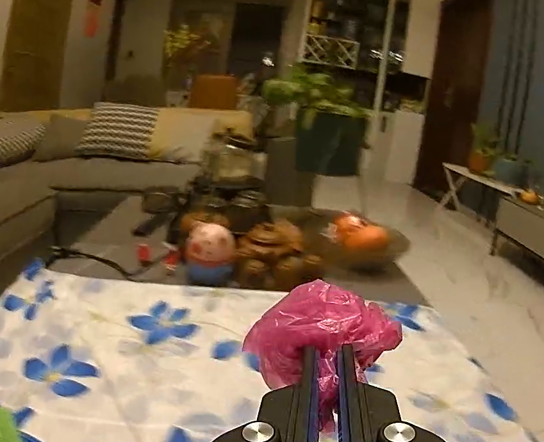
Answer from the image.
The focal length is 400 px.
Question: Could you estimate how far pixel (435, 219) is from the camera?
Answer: 285.4 centimeters

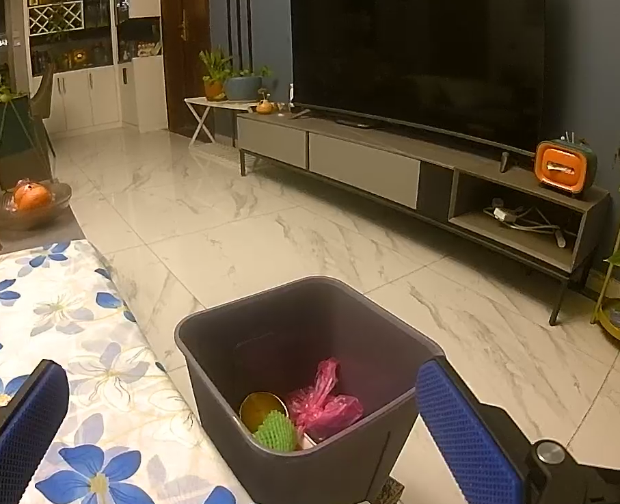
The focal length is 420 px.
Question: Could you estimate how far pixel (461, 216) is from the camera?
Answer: 145.3 centimeters

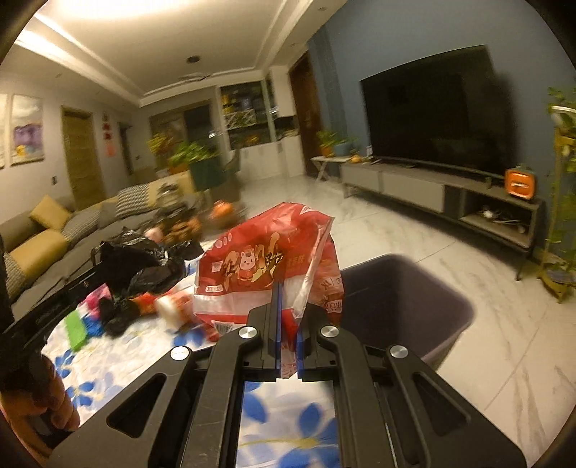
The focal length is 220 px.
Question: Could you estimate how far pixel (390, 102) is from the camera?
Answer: 149.2 centimeters

